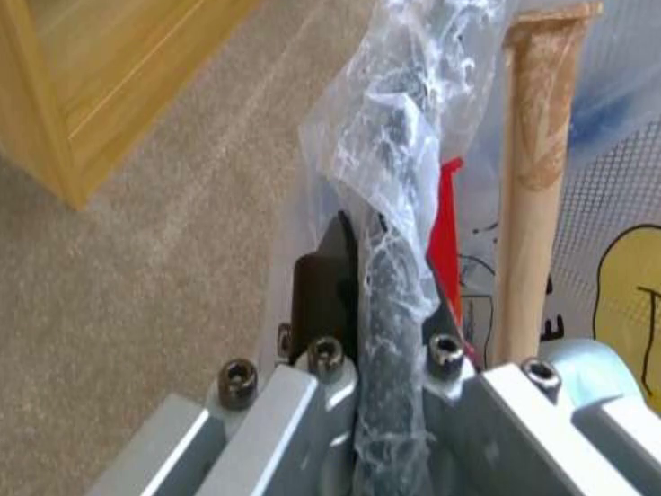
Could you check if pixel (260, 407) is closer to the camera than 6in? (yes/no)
yes

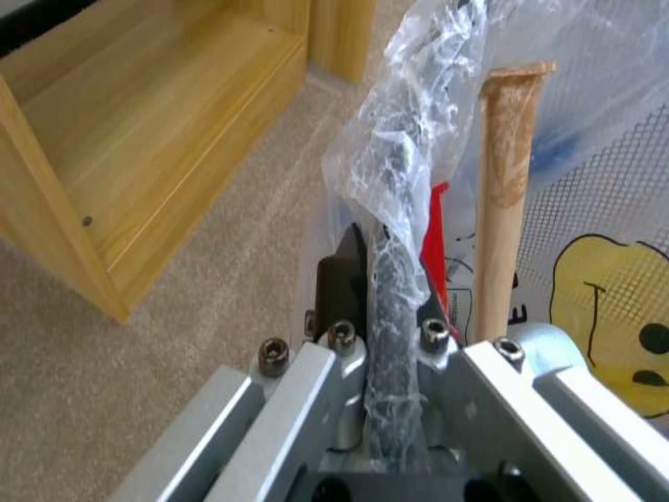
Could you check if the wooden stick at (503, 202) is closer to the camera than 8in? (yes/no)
yes

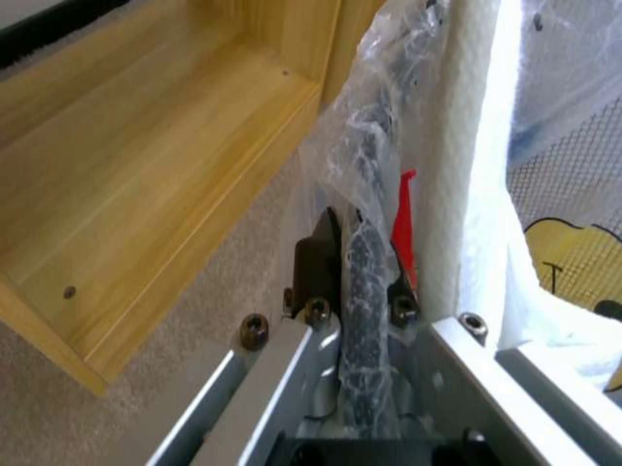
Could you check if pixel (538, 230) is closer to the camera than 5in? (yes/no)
no

